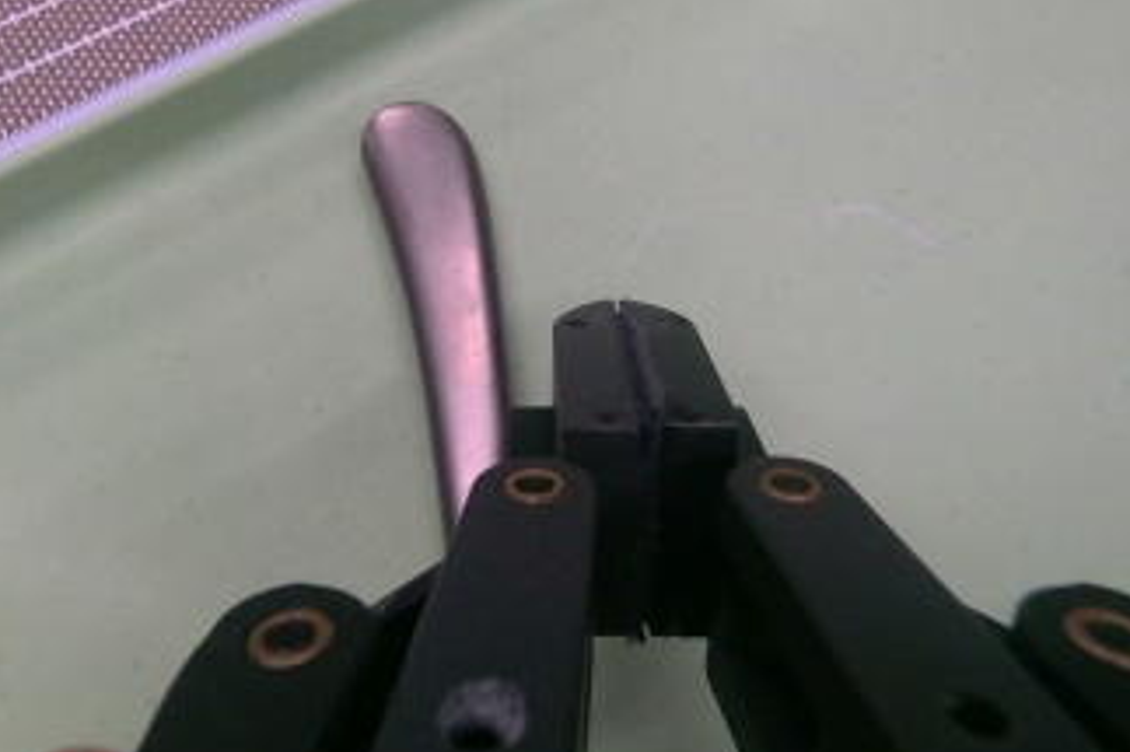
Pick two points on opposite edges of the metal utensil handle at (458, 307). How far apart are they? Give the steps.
Real span ≈ 1.4 cm
Opposite edges: (413, 318), (499, 299)
Span in the image = √((499 - 413)² + (318 - 299)²) = 88 px
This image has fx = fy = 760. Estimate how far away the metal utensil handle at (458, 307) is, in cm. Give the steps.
Depth = focal length · real span / span in the image = 760 · 1.4 / 88 = 12.1 cm
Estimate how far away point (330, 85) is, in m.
0.139
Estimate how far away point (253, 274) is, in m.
0.127
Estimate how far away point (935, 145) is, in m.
0.140
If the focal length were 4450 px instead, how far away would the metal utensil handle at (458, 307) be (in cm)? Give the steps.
Depth = focal length · real span / span in the image = 4450 · 1.4 / 88 = 70.8 cm
